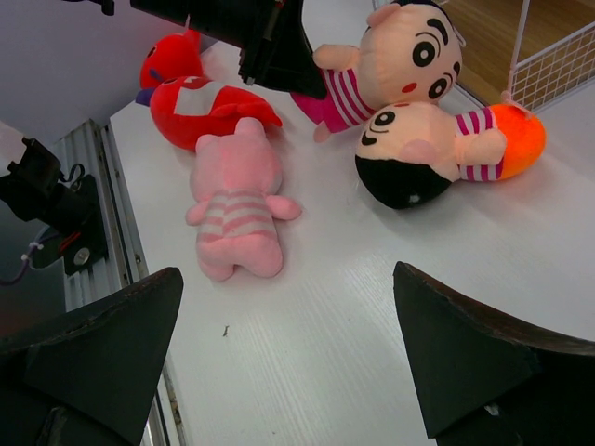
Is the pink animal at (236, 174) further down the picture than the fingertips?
No.
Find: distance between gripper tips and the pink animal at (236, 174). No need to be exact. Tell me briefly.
My estimate: 28 cm.
